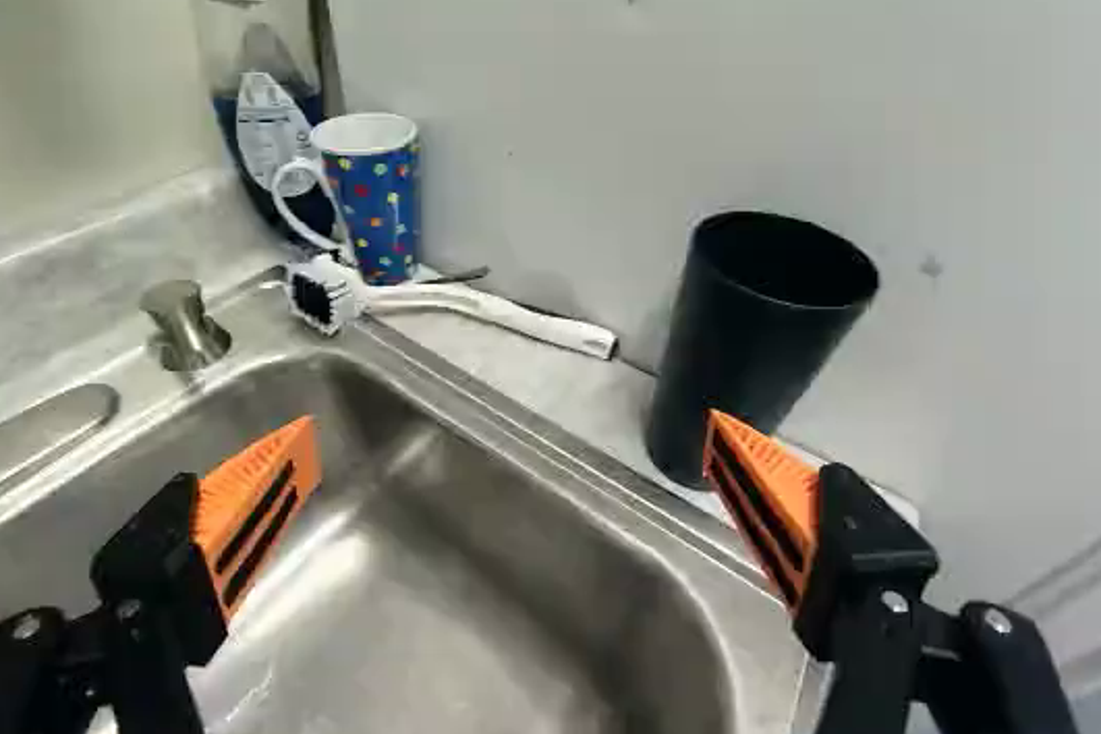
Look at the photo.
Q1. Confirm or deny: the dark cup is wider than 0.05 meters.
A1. yes

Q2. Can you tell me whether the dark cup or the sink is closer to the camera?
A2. the dark cup

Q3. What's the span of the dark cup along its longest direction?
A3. 0.173 meters

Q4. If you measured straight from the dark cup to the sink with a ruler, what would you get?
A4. 0.348 meters

